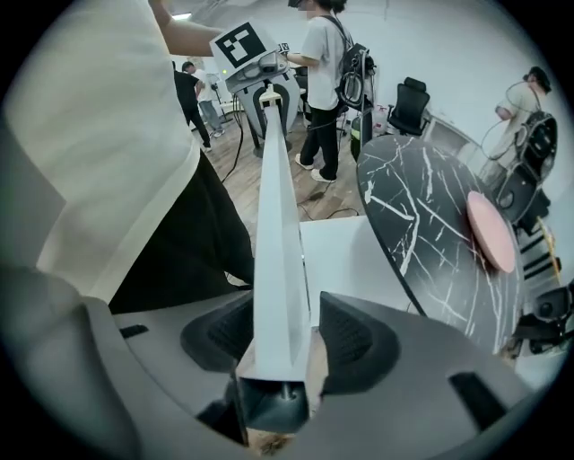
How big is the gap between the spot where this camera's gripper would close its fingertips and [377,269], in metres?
0.459

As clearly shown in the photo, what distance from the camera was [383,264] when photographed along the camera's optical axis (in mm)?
428

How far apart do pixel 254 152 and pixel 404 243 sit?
2.048 m

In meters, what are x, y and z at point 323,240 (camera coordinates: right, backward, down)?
(0.129, -0.500, 0.049)

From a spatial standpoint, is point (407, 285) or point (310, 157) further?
point (310, 157)

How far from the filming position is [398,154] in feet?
1.076

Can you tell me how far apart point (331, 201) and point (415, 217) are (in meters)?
0.967

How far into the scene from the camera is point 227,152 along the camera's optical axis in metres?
1.897

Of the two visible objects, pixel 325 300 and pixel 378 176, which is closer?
pixel 325 300

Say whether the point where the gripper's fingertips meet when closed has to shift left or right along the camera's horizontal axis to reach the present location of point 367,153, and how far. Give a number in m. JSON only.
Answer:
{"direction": "right", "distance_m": 0.235}

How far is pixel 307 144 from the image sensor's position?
1291 mm

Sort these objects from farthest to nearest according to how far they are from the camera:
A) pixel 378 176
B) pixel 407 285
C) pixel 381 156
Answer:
pixel 381 156 > pixel 378 176 > pixel 407 285

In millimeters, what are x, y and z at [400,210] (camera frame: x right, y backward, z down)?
(223, -226, -33)

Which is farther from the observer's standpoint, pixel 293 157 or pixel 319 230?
pixel 293 157

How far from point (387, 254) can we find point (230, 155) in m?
2.220

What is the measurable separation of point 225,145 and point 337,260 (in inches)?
102.57

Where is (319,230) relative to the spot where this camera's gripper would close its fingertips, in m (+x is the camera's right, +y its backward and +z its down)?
(0.127, -0.417, -0.040)

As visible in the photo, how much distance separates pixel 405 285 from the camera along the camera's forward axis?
0.163 metres

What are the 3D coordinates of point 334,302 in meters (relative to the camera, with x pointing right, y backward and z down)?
(0.032, -0.085, 0.052)

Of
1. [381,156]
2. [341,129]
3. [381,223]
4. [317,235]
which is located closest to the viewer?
[381,223]

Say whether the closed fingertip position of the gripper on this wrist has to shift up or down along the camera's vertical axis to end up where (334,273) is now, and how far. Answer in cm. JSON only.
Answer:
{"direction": "down", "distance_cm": 10.4}

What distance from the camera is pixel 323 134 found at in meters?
1.060

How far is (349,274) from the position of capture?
42.9cm

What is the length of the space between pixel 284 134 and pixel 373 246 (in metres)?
0.477

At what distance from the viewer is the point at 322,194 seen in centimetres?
120.7

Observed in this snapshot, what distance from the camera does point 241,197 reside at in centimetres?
132.9

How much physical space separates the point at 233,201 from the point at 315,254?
44.13 inches
